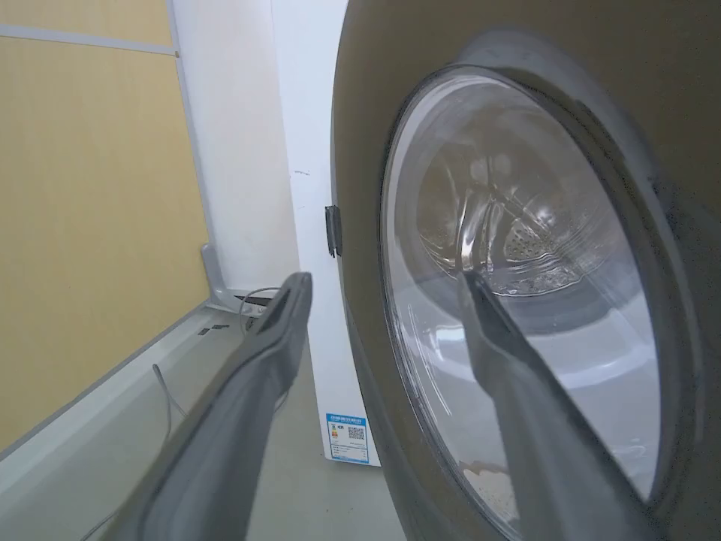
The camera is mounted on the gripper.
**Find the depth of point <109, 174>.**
0.843 m

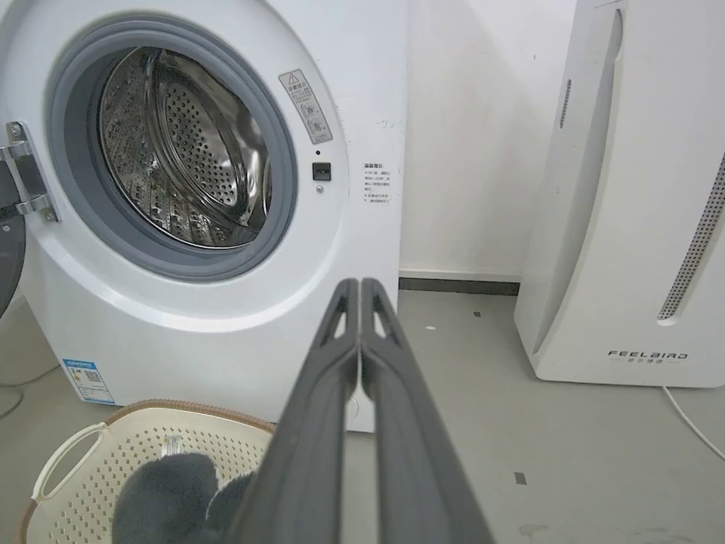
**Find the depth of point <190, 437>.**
0.573 m

